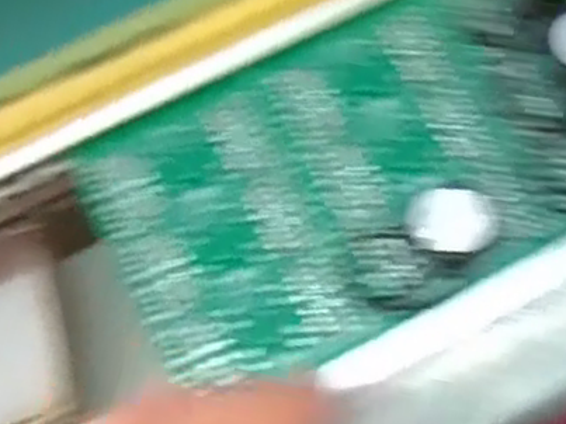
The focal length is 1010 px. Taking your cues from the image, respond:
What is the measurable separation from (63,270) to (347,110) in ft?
0.49

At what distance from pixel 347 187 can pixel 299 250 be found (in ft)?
0.09

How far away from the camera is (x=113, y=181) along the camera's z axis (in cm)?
35.5

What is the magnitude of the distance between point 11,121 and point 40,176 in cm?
2.2

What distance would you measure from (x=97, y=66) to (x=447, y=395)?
0.16 meters

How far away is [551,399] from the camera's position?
1.032 feet

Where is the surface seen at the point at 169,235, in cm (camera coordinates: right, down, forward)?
(-3.7, 0.7, 35.0)

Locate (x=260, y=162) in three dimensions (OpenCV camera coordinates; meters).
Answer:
(-0.007, -0.017, 0.352)

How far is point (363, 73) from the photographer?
355 millimetres

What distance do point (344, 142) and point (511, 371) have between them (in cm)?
9.6

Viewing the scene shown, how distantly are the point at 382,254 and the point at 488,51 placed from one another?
0.08 m

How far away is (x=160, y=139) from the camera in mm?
357

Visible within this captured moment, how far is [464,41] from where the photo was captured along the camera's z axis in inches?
13.81

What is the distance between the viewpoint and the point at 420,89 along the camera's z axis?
35.1 cm

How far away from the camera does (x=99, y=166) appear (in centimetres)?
35.6

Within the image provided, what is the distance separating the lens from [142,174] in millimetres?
355

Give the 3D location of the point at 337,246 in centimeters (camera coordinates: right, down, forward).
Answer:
(1.9, 1.1, 34.3)

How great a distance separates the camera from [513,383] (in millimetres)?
316
